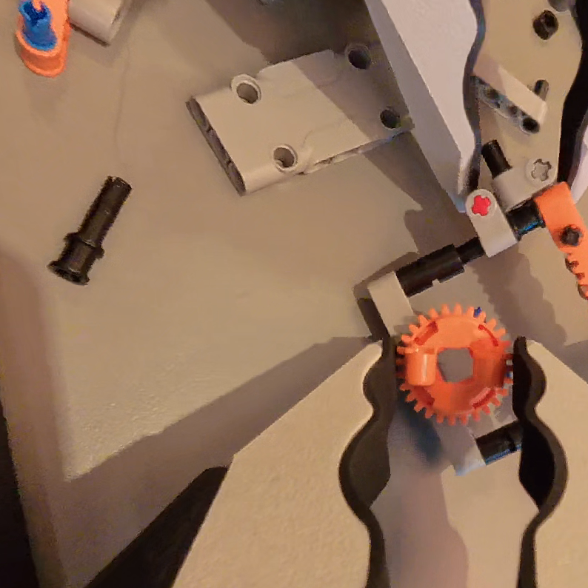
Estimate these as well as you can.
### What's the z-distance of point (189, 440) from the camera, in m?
Its depth is about 0.141 m.

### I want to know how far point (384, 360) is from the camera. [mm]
120 mm from the camera.

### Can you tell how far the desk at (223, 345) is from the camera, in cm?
Estimated at 14.8 cm.

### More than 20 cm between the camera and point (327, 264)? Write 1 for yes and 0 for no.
0

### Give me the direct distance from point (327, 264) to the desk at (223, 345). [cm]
3.4 cm or so.

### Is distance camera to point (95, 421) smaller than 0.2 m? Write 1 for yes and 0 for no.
1

